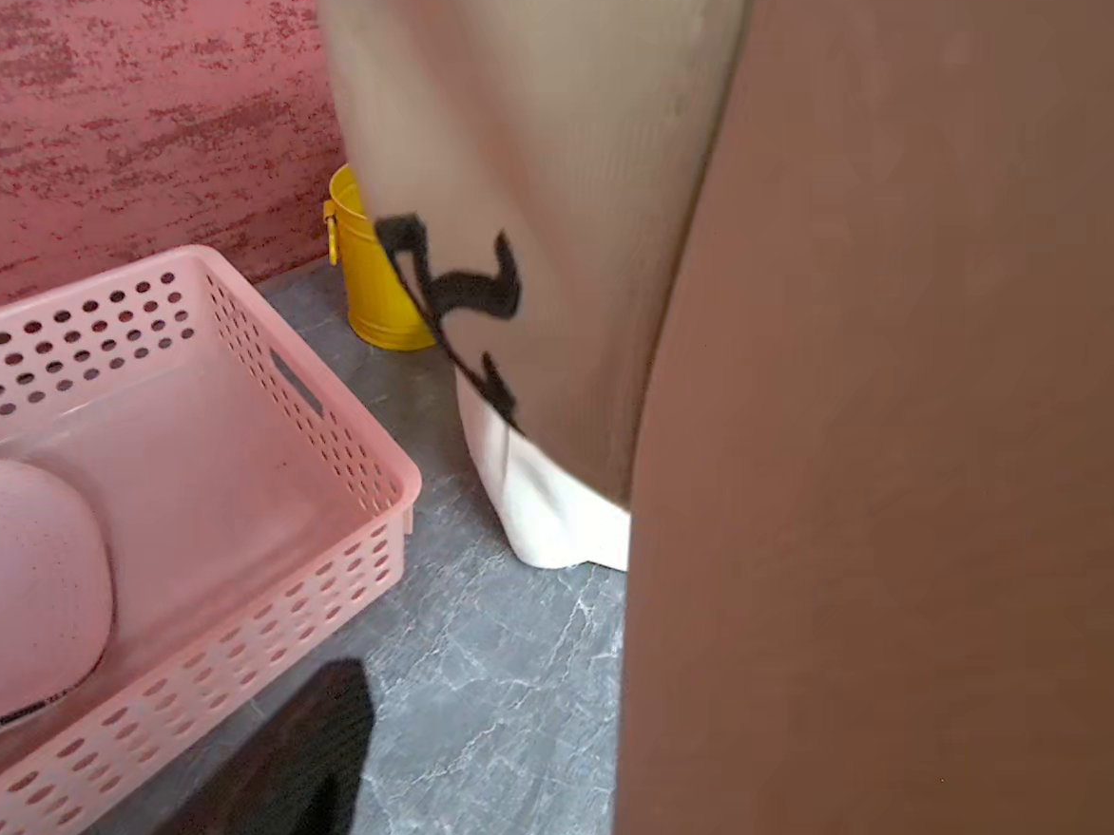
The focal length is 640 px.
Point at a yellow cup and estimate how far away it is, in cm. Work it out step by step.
Location: (365, 272)
Endpoints: (328, 199), (401, 351)
Size in pixels = √((401 - 328)² + (351 - 199)²) = 169 px
Actual size ≈ 12.2 cm
Depth = focal length · actual size / size in pixels = 640 · 12.2 / 169 = 46.2 cm
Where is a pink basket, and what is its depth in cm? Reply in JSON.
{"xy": [270, 390], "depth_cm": 43.3}
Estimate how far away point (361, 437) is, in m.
0.356
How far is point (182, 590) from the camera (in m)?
0.358
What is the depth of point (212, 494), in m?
0.398
